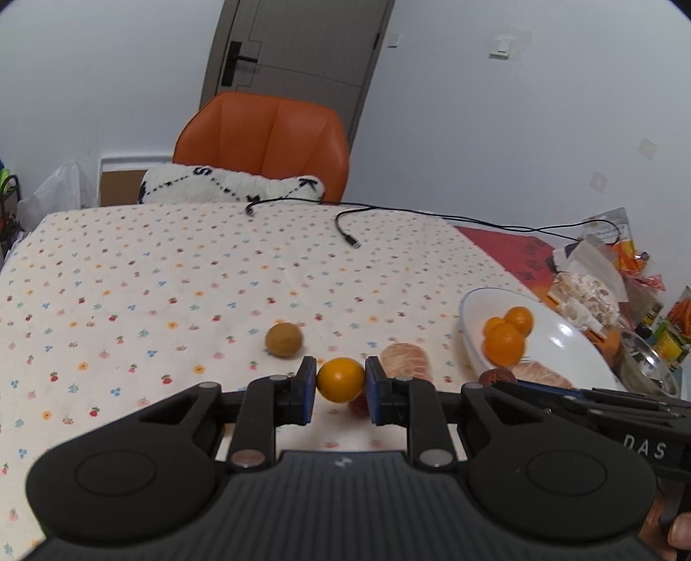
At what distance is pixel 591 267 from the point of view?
1.364 feet

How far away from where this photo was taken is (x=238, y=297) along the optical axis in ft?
0.904

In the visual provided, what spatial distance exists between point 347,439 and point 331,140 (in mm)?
775

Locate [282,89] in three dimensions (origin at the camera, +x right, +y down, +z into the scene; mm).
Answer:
(-308, -1005, 1379)

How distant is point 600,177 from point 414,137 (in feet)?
2.827

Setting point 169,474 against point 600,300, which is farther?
point 600,300

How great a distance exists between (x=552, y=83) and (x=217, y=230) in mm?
1089

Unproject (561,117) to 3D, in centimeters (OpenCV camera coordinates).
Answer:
(68.6, -54.1, 73.1)

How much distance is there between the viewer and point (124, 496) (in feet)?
0.130

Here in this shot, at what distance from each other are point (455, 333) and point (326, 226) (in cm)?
24.3

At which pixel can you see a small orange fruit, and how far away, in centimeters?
(340, 380), 13.3 centimeters

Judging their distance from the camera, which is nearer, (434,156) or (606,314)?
(606,314)

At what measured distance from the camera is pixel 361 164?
66.26 inches

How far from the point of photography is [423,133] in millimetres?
1266

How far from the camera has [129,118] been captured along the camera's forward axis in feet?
3.617

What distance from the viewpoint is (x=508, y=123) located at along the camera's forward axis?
2.978ft

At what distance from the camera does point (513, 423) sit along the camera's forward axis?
0.079 metres

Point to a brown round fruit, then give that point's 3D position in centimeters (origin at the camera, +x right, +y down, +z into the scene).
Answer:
(283, 340), at (-4.3, 3.7, 22.5)

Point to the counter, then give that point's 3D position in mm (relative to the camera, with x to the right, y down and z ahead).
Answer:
(151, 281), at (-177, -7, 259)

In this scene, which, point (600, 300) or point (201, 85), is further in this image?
point (201, 85)

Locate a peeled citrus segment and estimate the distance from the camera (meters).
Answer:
(407, 361), 0.238 meters
